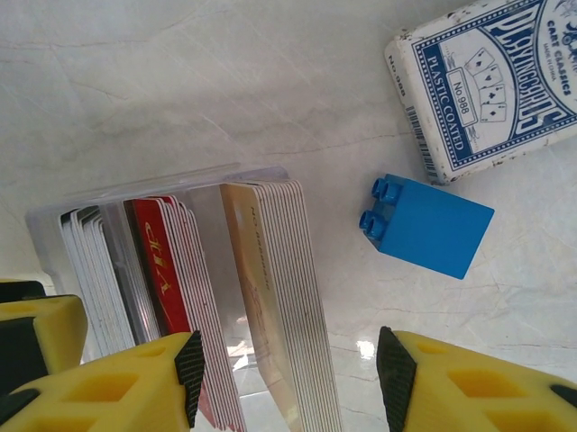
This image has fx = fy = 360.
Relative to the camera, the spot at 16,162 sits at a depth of 17.2 centimeters.
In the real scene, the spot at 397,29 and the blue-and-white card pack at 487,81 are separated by 4.5 centimeters, point to point.
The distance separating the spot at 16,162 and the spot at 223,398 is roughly 15.0 centimeters.
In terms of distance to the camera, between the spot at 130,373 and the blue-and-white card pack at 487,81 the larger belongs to the blue-and-white card pack at 487,81.
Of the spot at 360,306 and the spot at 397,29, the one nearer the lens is the spot at 397,29.
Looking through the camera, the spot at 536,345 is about 18.5 centimeters away.
